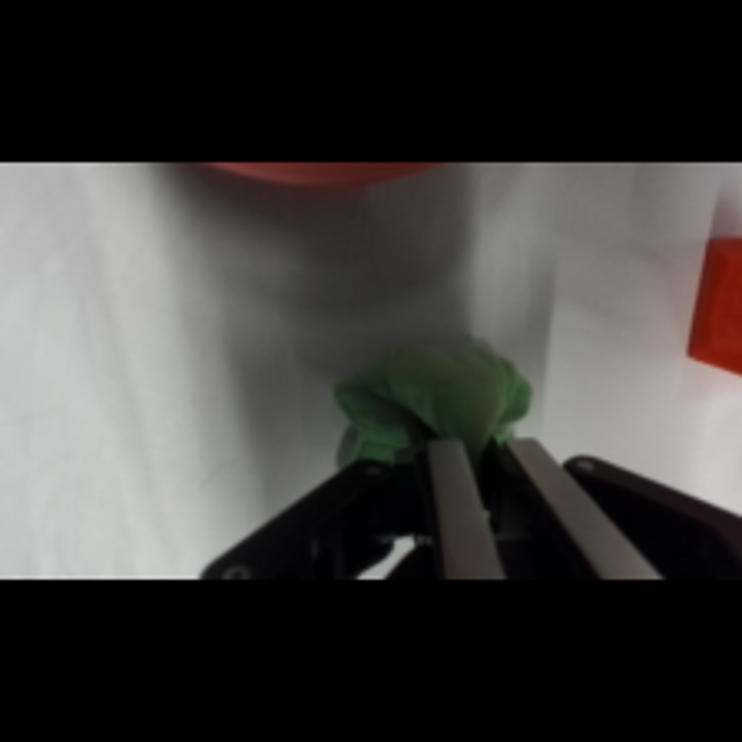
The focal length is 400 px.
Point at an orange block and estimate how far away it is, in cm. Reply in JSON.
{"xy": [717, 329], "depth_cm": 17.6}
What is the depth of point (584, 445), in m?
0.201
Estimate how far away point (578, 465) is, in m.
0.106
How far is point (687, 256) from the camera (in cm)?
17.6
